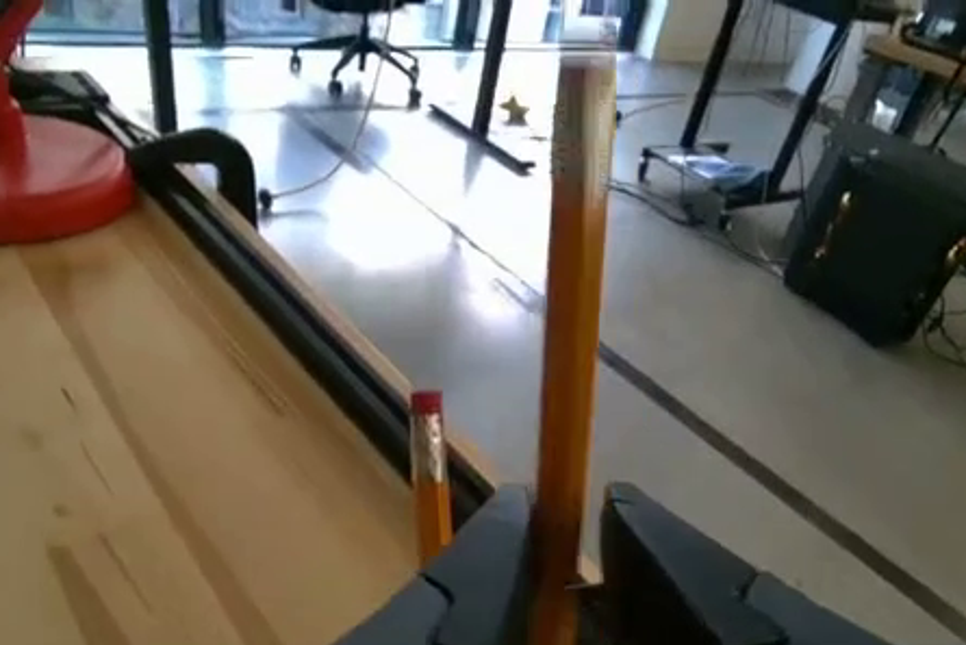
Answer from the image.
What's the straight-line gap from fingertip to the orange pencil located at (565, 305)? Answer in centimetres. 3.4 centimetres.
